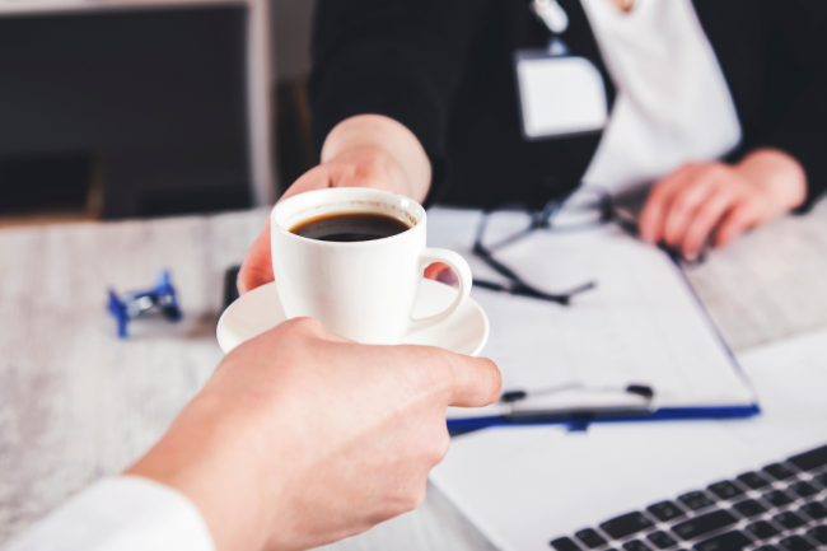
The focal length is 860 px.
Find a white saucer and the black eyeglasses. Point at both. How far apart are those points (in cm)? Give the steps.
White saucer: at (428, 303), depth ≈ 46.5 cm
Black eyeglasses: at (551, 222), depth ≈ 70.2 cm
Difference in the image plane ≈ 12.0 cm
Depth difference = 70.2 - 46.5 = 23.7 cm
Straight-line distance = √(difference in the image plane² + depth difference²) = √(12.0² + 23.7²) = 26.6 cm
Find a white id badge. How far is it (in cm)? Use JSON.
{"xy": [559, 94], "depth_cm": 79.0}
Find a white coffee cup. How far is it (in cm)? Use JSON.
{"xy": [359, 269], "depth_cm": 40.1}
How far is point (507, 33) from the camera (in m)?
0.788
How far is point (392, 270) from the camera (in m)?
0.408
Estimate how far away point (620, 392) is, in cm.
50.4
